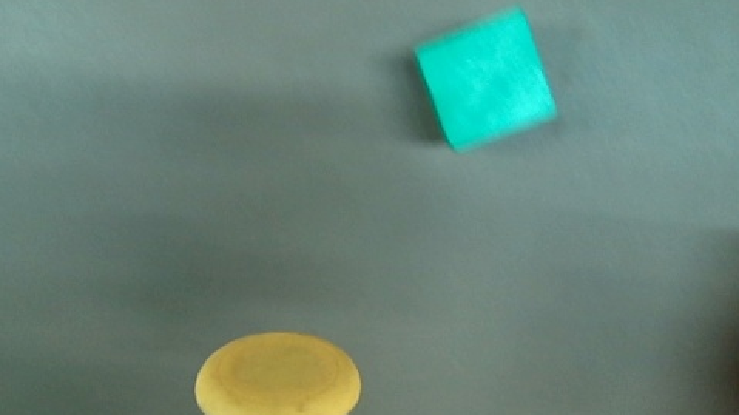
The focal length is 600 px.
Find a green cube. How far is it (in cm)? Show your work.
Location: (482, 70)
Edges: (467, 27), (505, 135)
Apparent size = sqrt((505 - 467)^2 + (135 - 27)^2) = 114 px
True size ≈ 5.1 cm
Distance = focal length * true size / apparent size = 600 * 5.1 / 114 = 26.8 cm
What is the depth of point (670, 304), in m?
0.326
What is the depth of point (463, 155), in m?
0.324
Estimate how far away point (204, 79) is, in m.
0.334
